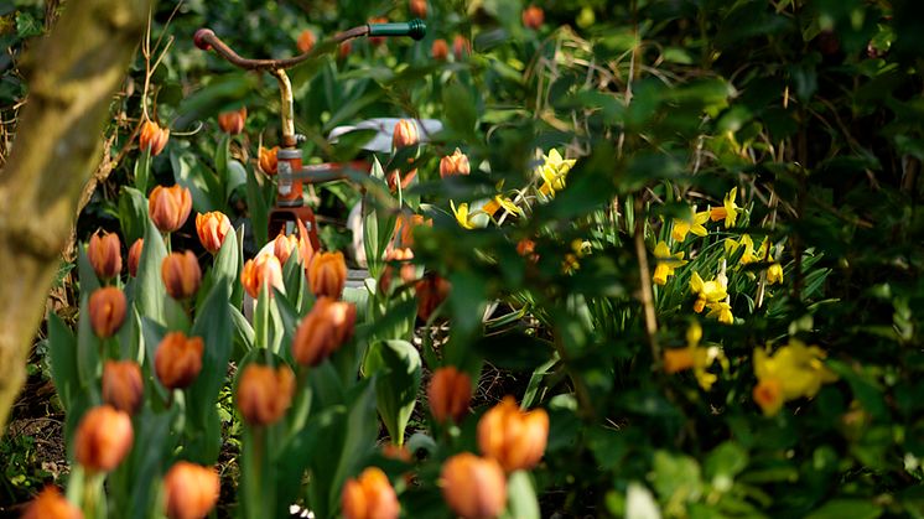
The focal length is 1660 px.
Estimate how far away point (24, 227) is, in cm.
142.6
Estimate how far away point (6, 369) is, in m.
1.475
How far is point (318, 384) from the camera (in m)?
1.619
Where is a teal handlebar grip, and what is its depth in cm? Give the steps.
Position in the image: (400, 29)
Edges: (369, 30), (426, 29)
Span in pixels = sqrt((426 - 369)^2 + (30 - 29)^2) = 57 px
True span ≈ 7.1 cm
Depth = focal length * true span / span in pixels = 1660 * 7.1 / 57 = 206.8 cm
